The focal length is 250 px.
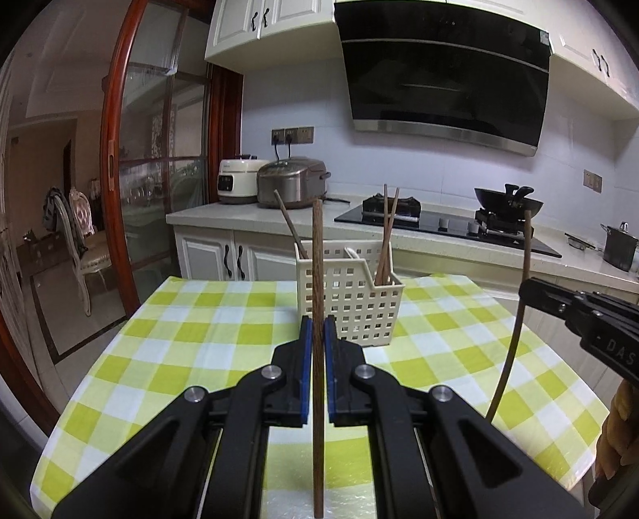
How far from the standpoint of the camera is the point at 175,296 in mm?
487

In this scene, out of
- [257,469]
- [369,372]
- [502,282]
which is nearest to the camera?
[257,469]

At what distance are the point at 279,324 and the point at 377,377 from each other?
36.2 centimetres

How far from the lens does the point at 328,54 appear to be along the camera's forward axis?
977mm

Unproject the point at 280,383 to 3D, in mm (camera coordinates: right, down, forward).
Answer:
(-13, 41, 76)

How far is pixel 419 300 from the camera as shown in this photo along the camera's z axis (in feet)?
1.660

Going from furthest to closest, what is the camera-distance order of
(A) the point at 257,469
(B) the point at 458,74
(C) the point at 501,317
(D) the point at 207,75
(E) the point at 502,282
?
(D) the point at 207,75
(B) the point at 458,74
(E) the point at 502,282
(C) the point at 501,317
(A) the point at 257,469

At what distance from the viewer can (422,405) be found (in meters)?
0.068

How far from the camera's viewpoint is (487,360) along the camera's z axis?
0.313m

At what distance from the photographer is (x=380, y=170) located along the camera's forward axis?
116.2 cm

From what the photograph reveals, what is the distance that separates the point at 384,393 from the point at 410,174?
121.6 cm

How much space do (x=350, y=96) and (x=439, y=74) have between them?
1.345ft

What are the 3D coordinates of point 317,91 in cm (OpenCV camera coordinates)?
(-1.1, -90.5, 112.6)

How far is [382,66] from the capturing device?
0.775 meters

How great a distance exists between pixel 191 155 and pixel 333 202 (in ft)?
2.880

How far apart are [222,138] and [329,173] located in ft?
2.472

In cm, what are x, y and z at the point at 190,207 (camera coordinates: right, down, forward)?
(-76.3, -31.3, 132.5)

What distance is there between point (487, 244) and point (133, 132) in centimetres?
147.0

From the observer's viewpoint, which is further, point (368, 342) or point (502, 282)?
point (502, 282)

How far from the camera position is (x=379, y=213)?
2.845 ft

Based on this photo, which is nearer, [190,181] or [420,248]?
[420,248]

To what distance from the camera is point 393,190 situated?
1.172m

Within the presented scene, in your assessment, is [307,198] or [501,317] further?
[307,198]
